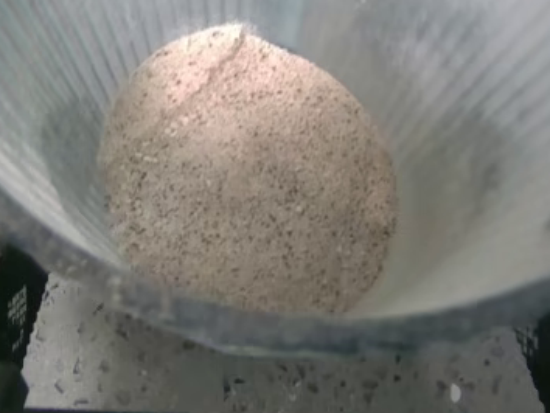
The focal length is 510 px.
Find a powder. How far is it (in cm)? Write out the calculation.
Location: (244, 160)
Endpoints: (106, 122), (393, 218)
Size in pixels = sqrt((393 - 106)**2 + (218 - 122)**2) = 303 px
Physical size ~ 9.1 cm
Distance = focal length * physical size / size in pixels = 510 * 9.1 / 303 = 15.3 cm
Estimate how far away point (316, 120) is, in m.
0.161
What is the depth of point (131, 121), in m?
0.158
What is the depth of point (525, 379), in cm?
13.2
